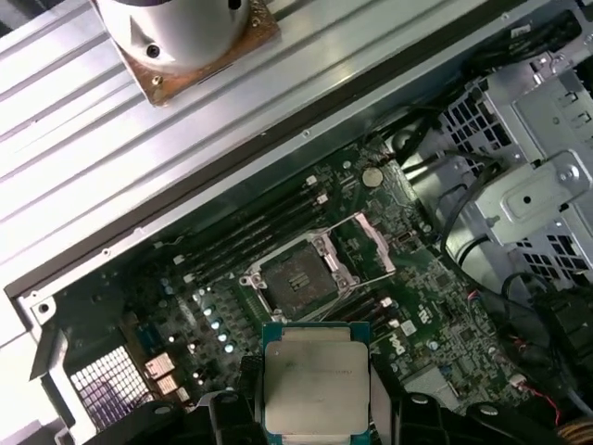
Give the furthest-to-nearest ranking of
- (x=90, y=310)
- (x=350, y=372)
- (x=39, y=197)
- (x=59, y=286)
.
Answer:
(x=39, y=197)
(x=90, y=310)
(x=59, y=286)
(x=350, y=372)

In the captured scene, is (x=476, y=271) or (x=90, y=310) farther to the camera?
(x=476, y=271)

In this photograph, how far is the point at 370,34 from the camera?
1.279 ft

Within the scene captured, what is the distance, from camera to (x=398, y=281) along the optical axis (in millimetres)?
361

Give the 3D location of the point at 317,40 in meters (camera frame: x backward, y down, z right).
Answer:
(-0.391, -0.199, 0.024)

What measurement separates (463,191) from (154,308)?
1.096 feet

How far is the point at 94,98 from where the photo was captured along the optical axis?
392mm

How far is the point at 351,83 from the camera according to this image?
8.47 inches

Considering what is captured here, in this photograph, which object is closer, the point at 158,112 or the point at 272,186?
the point at 272,186

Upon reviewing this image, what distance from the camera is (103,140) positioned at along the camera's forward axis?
0.39 meters

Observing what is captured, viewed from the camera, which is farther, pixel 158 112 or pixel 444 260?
pixel 158 112

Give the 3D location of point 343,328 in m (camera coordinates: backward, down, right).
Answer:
(-0.161, 0.045, 0.021)

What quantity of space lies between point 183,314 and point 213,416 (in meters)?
0.28

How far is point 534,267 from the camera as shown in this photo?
360 mm

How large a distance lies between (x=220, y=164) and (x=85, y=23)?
318 mm

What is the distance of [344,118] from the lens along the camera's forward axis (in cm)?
21.6

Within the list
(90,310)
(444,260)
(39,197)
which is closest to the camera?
(90,310)

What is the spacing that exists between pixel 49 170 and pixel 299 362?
376mm

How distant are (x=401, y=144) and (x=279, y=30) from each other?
0.576 ft

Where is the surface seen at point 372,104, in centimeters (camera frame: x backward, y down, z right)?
(-21.6, -7.2, 4.6)

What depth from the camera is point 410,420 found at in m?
0.10

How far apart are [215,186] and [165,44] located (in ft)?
0.68

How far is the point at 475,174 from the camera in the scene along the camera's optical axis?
14.34 inches
